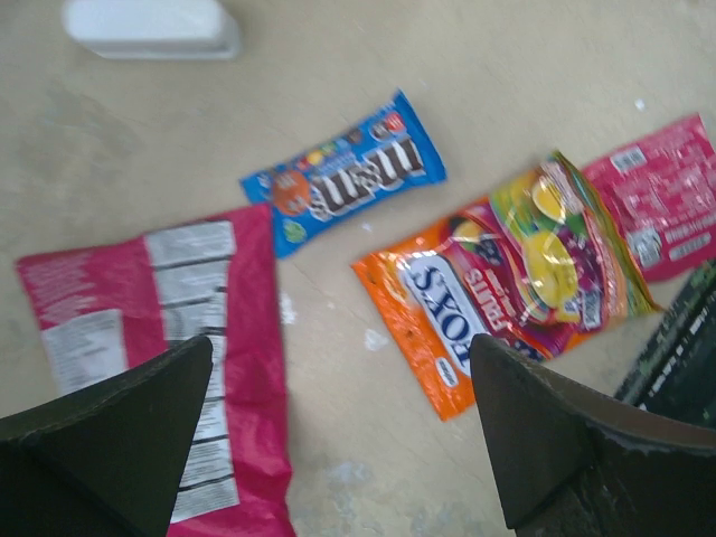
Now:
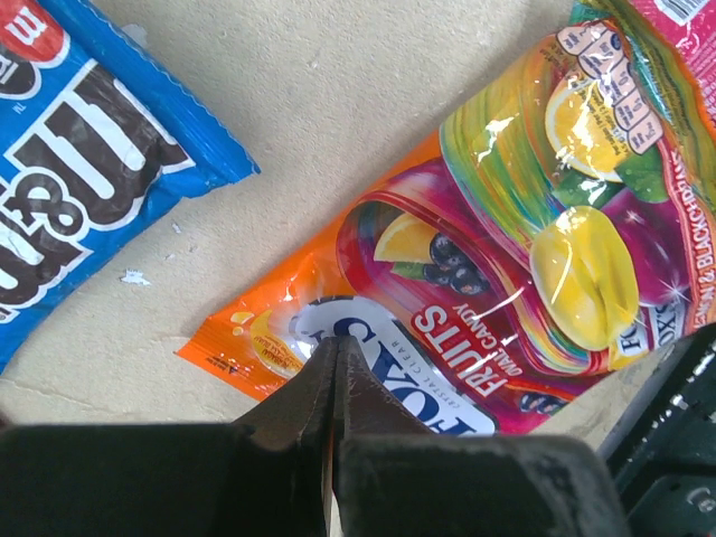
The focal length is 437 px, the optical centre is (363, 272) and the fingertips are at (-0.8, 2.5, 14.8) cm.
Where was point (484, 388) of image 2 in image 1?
[495, 324]
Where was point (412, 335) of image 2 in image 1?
[462, 283]
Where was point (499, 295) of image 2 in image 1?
[506, 266]
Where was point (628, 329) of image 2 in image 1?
[569, 299]
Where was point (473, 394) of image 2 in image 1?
[489, 326]
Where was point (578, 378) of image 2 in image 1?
[544, 327]
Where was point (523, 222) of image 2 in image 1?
[520, 232]
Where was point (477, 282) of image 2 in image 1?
[497, 257]
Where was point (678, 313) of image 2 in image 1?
[596, 299]
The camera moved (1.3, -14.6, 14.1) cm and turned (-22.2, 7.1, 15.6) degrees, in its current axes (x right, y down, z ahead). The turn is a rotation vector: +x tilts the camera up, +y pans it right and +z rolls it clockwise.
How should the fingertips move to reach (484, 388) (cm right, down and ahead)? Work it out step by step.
Same point in image 1: (495, 324)
Lens distortion: small
With the camera's turn undone = (495, 324) rotated by (22.2, -7.1, -15.6) degrees = (428, 123)
Shift in y = 123 - 388 = -265 px
Pixels from centre = 123 - 272 = -149 px
Depth = (focal length * move down - pixels from centre * move ahead) / shift = (437 * (-14.6) - (-149) * 14.1) / (-265) = (-6380.2 - (-2100.9)) / (-265) = -4279.3 / (-265) = 16.1 cm
Right of the camera = (x - centre x) * depth / focal length = (484 - 363) * 16.1 / 437 = 4.5 cm
Down from the camera = (y - centre y) * depth / focal length = (388 - 272) * 16.1 / 437 = 4.3 cm
From the fingertips = (right, down, depth) - fingertips = (4.5, 4.3, 16.1) - (-0.8, 2.5, 14.8) = (5.3, 1.8, 1.3) cm
Between the fingers? no
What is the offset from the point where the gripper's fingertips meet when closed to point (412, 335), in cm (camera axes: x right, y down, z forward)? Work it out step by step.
Same point in image 1: (462, 283)
Lens distortion: small
With the camera's turn undone = (462, 283) rotated by (22.2, -7.1, -15.6) degrees = (387, 88)
Shift in y = 88 - 335 = -247 px
Pixels from centre = 88 - 272 = -184 px
Depth = (focal length * move down - pixels from centre * move ahead) / shift = (437 * (-14.6) - (-184) * 14.1) / (-247) = (-6380.2 - (-2594.4)) / (-247) = -3785.8 / (-247) = 15.3 cm
Right of the camera = (x - centre x) * depth / focal length = (412 - 363) * 15.3 / 437 = 1.7 cm
Down from the camera = (y - centre y) * depth / focal length = (335 - 272) * 15.3 / 437 = 2.2 cm
From the fingertips = (right, down, depth) - fingertips = (1.7, 2.2, 15.3) - (-0.8, 2.5, 14.8) = (2.5, -0.3, 0.5) cm
Between the fingers? maybe
